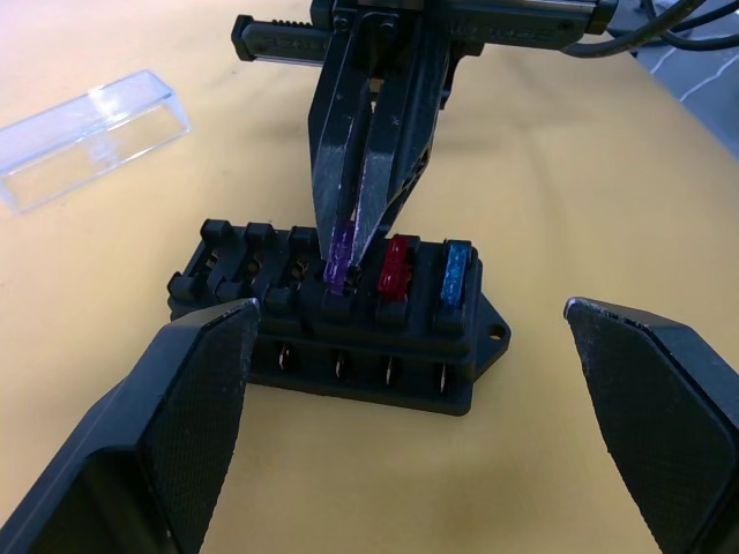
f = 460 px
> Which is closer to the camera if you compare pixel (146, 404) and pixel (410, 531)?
pixel (146, 404)
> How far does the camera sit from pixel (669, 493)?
6.7cm
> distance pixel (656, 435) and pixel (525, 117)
18.0cm
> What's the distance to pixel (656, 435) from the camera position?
7.0cm
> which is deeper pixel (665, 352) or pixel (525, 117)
pixel (525, 117)
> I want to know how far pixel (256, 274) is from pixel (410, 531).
8.2cm
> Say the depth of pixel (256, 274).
13.7cm
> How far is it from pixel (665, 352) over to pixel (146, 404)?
7.8cm
